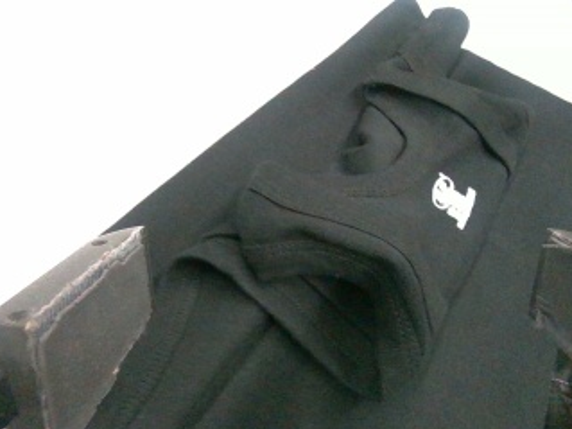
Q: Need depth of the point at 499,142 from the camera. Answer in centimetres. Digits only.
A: 23
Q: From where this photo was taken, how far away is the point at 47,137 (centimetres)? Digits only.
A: 21
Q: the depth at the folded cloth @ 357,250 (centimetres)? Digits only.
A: 14
